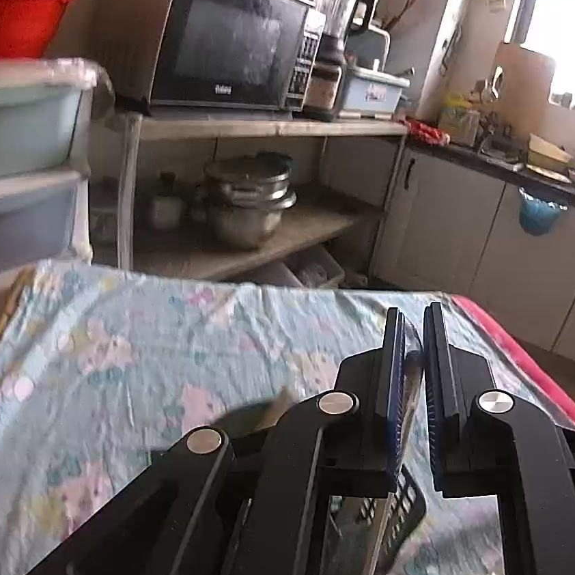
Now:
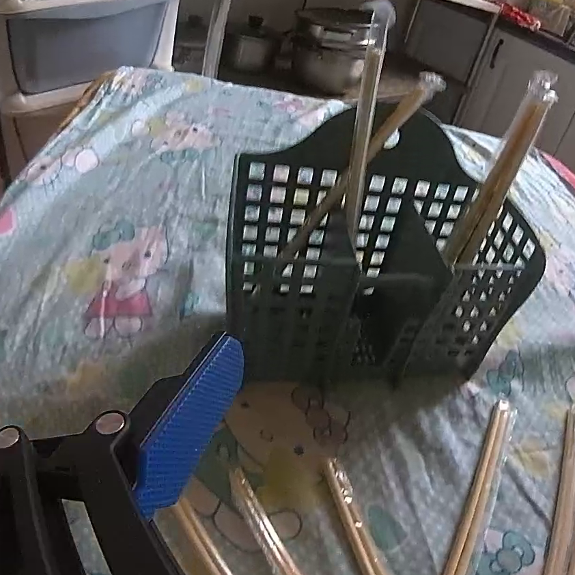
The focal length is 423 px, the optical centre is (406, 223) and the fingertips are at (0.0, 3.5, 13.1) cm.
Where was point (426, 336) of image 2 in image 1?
[346, 543]
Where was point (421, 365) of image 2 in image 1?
[344, 569]
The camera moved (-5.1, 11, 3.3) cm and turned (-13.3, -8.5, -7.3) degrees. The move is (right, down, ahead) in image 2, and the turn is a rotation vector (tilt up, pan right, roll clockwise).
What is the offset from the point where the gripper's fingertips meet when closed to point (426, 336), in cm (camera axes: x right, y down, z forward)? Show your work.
Match in image 1: (346, 543)
Lens distortion: too large to triangulate
Depth ≈ 24.9 cm
Right of the camera = (x − centre x) × depth ÷ focal length = (426 − 406) × 24.9 ÷ 423 = 1.2 cm
Down from the camera = (y − centre y) × depth ÷ focal length = (336 − 223) × 24.9 ÷ 423 = 6.7 cm
Offset = (right, down, depth) − fingertips = (1.2, 6.7, 24.9) − (0.0, 3.5, 13.1) = (1.2, 3.2, 11.8) cm
Between the fingers? no
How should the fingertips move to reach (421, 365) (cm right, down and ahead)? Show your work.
Match in image 1: (344, 569)
Lens distortion: too large to triangulate
Depth ≈ 27.0 cm
Right of the camera ≈ 1.0 cm
Down from the camera ≈ 9.4 cm
Offset = (right, down, depth) − fingertips = (1.0, 9.4, 27.0) − (0.0, 3.5, 13.1) = (1.0, 5.9, 13.9) cm
Between the fingers? no
